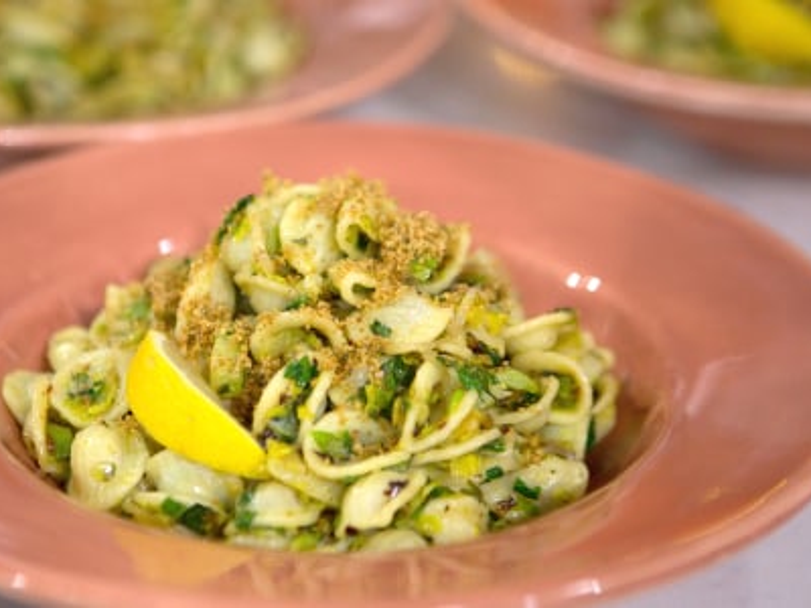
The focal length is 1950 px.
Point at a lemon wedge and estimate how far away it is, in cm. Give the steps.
Position in the image: (187, 410)
Edges: (134, 355), (254, 477)
Apparent span = sqrt((254 - 134)^2 + (477 - 355)^2) = 171 px
Physical span: about 4.5 cm
Distance from the camera = focal length * physical span / apparent span = 1950 * 4.5 / 171 = 51.3 cm
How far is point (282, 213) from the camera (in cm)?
55.1
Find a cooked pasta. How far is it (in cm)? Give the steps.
Position in the image: (331, 382)
Edges: (3, 382), (617, 382)
Apparent span = 617 - 3 = 614 px
Physical span: about 16.7 cm
Distance from the camera = focal length * physical span / apparent span = 1950 * 16.7 / 614 = 53.0 cm
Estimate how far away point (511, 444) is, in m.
0.532
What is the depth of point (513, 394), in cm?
54.2
